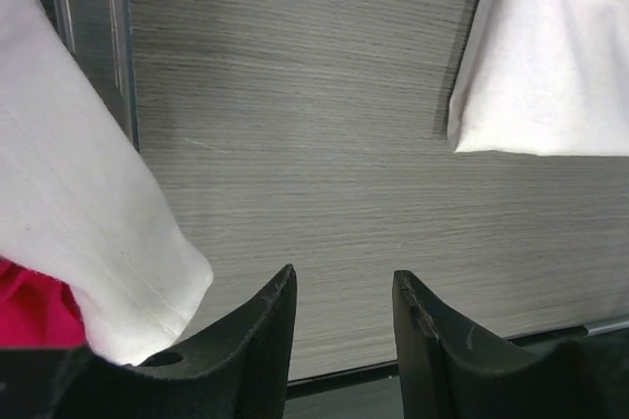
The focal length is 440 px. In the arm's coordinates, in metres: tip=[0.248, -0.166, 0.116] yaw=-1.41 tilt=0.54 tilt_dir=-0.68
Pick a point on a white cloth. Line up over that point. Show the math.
White cloth: pixel (587, 60)
Spot straight below the gripper: (267, 164)
Gap right in the picture ~ 0.186 m
Gap up in the picture ~ 0.046 m
Picture right, in the arm's axes = (cos(yaw), sin(yaw)) = (cos(-1.41), sin(-1.41)) = (0.160, -0.987)
Picture up, in the arm's axes = (-sin(yaw), cos(yaw)) = (0.987, 0.160)
Move = gap right * picture right + gap up * picture up = 0.186 * (0.160, -0.987) + 0.046 * (0.987, 0.160) = (0.075, -0.176) m
Target = tip + move = (0.248, -0.166) + (0.075, -0.176) = (0.323, -0.342) m
Distance to move = sqrt(0.075**2 + (-0.176)**2) = 0.191 m
Lined up before the move (within 0.02 m)? 0.191 >= 0.02, so no
